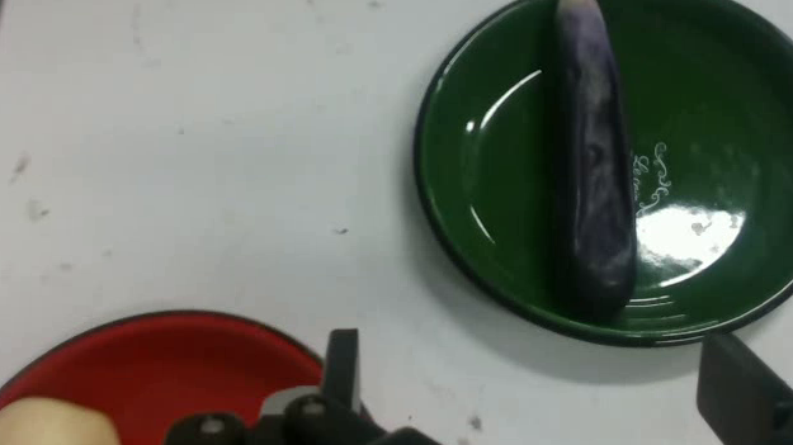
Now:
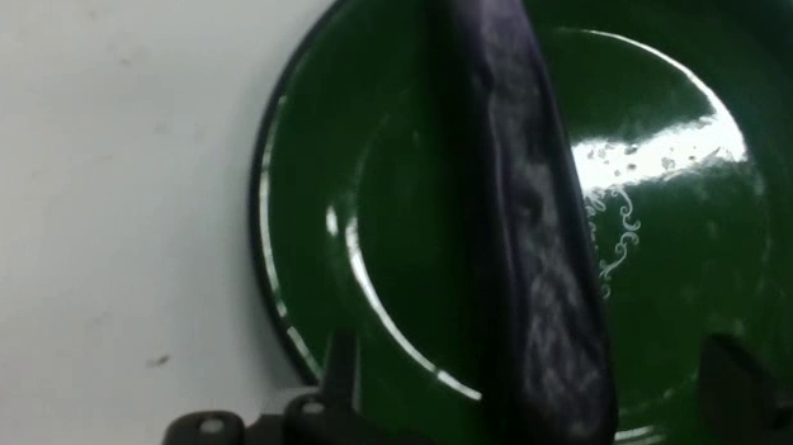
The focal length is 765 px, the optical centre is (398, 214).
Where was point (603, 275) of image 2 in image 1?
[641, 211]
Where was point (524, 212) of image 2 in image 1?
[591, 153]
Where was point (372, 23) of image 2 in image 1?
[505, 37]
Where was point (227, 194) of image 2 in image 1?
[395, 138]
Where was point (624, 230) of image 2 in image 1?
[659, 185]
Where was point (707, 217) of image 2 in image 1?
[717, 184]
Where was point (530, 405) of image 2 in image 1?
[580, 266]
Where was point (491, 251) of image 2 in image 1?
[566, 178]
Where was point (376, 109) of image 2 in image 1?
[500, 93]
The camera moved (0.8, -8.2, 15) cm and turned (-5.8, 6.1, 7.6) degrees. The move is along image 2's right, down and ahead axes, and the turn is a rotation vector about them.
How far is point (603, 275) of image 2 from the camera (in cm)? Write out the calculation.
Match in image 1: (641, 211)
Lens distortion: small
With the camera's turn undone = (641, 211) rotated by (5.8, -6.1, -7.6) degrees = (548, 108)
Disparity in y = 108 − 275 = -167 px
Pixels from centre = 108 − 214 = -106 px
Depth = (focal length × move down − pixels from centre × move ahead) / disparity = (765 × (-8.2) − (-106) × 15) / (-167) = (-6273 − (-1590)) / (-167) = -4683 / (-167) = 28.0 cm
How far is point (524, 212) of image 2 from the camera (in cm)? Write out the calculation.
Match in image 1: (591, 153)
Lens distortion: small
With the camera's turn undone = (591, 153) rotated by (5.8, -6.1, -7.6) degrees = (494, 57)
Disparity in y = 57 − 212 = -155 px
Pixels from centre = 57 − 214 = -157 px
Depth = (focal length × move down − pixels from centre × move ahead) / disparity = (765 × (-8.2) − (-157) × 15) / (-155) = (-6273 − (-2355)) / (-155) = -3918 / (-155) = 25.3 cm
